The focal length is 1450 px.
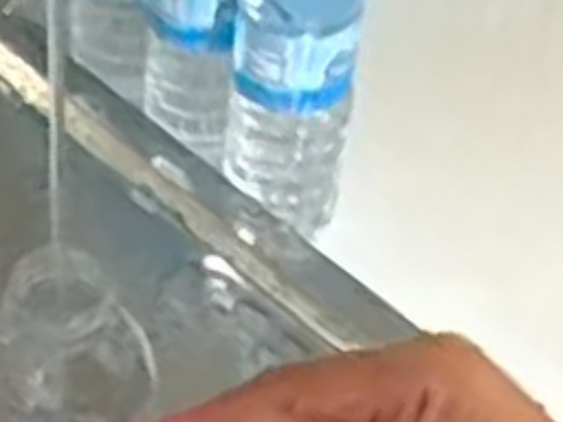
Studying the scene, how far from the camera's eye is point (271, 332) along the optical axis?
67.9cm

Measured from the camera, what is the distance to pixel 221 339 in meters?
0.679

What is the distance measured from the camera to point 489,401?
1.100 feet

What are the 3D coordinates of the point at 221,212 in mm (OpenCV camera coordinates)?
(-30, 1, 733)

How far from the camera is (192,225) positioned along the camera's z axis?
0.730m

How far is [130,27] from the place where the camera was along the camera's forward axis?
0.779 metres

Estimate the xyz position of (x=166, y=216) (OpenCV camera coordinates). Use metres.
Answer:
(-0.058, 0.003, 0.734)

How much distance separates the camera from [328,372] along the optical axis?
335 millimetres

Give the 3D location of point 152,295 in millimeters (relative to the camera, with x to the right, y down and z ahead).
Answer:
(-60, 40, 684)

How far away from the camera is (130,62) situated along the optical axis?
78.3cm

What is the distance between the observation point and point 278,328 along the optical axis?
680 mm

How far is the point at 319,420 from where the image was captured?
1.092 feet
